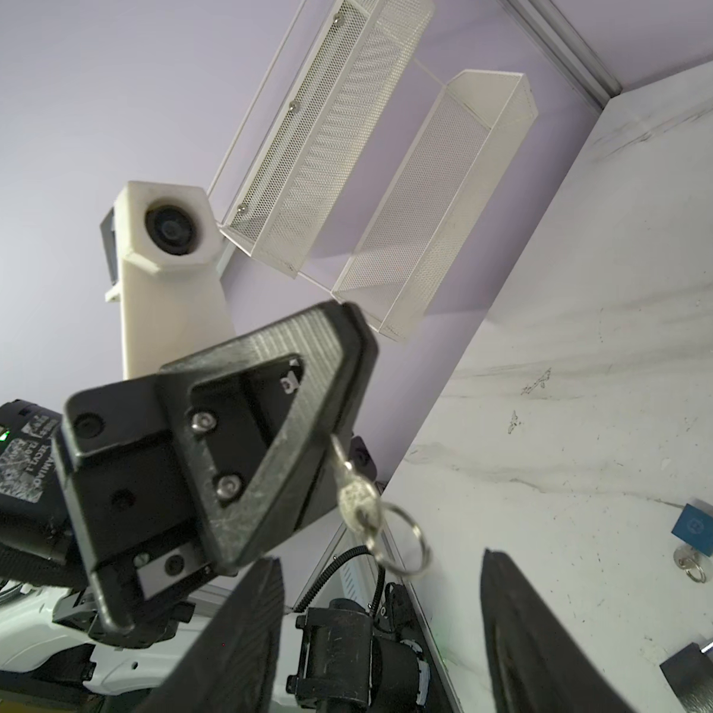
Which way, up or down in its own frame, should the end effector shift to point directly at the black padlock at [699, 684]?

down

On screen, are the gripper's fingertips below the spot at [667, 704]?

no

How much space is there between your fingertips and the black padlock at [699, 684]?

~29.3 centimeters

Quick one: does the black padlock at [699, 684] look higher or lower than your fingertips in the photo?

lower

